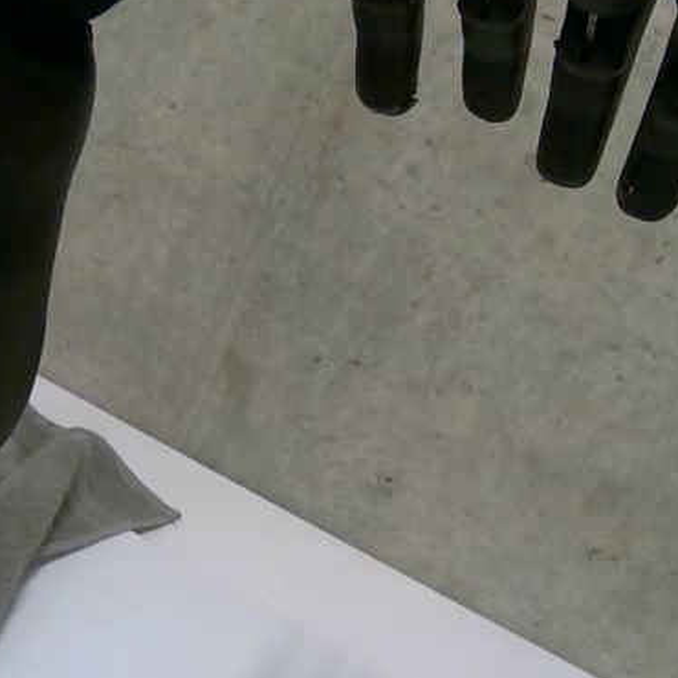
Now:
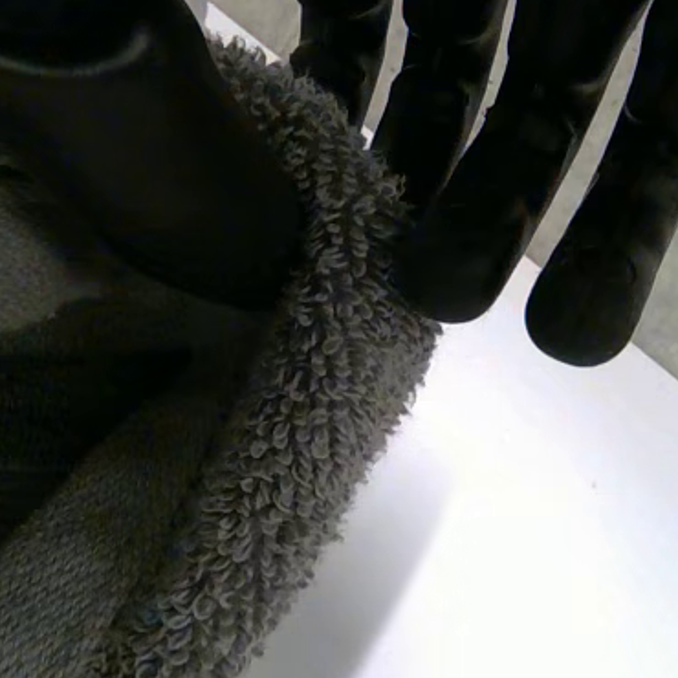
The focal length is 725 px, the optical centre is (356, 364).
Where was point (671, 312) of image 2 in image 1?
[592, 626]
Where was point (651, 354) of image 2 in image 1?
[585, 667]
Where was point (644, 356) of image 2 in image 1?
[579, 675]
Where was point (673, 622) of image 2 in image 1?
out of view
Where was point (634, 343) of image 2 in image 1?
[568, 659]
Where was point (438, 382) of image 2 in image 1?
out of view
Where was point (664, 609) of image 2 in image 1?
out of view
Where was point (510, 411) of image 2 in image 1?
out of view
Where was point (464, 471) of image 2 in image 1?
out of view
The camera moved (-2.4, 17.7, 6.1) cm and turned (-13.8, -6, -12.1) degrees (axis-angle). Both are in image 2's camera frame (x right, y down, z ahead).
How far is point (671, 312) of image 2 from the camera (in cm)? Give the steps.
In image 1: (592, 626)
Lens distortion: small
Corrected for the turn = (592, 626) rotated by (13.8, 6, 12.1) degrees = (619, 497)
Disparity in y = 497 - 312 = 185 px
Pixels from centre = 497 - 364 = 133 px
Depth = (focal length * move down - pixels from centre * move ahead) / disparity = (725 * 17.7 - 133 * 6.1) / 185 = (12832.5 - 811.3) / 185 = 12021.2 / 185 = 65.0 cm
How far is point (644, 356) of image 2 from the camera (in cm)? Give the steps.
In image 1: (579, 675)
Lens distortion: small
Corrected for the turn = (579, 675) rotated by (13.8, 6, 12.1) degrees = (594, 537)
Disparity in y = 537 - 356 = 181 px
Pixels from centre = 537 - 364 = 173 px
Depth = (focal length * move down - pixels from centre * move ahead) / disparity = (725 * 17.7 - 173 * 6.1) / 181 = (12832.5 - 1055.3) / 181 = 11777.2 / 181 = 65.1 cm
